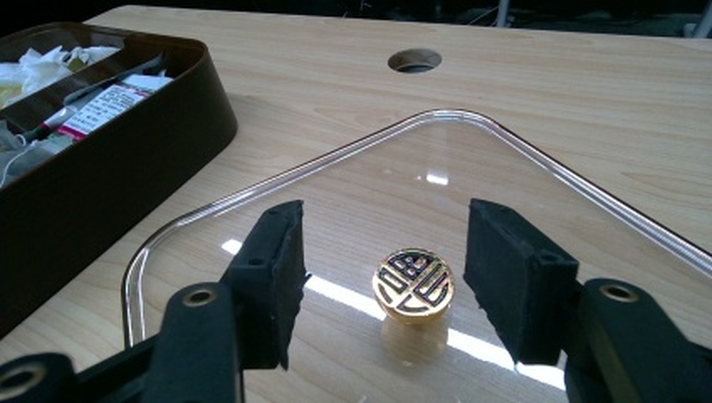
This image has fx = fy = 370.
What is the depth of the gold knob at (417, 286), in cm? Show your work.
True span ≈ 3.2 cm
Endpoints: (373, 286), (452, 286)
Apparent span = 452 − 373 = 79 px
Distance = focal length × true span ÷ apparent span = 370 × 3.2 ÷ 79 = 15.0 cm
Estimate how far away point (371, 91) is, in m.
0.313
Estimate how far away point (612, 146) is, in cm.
23.1
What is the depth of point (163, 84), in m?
0.245
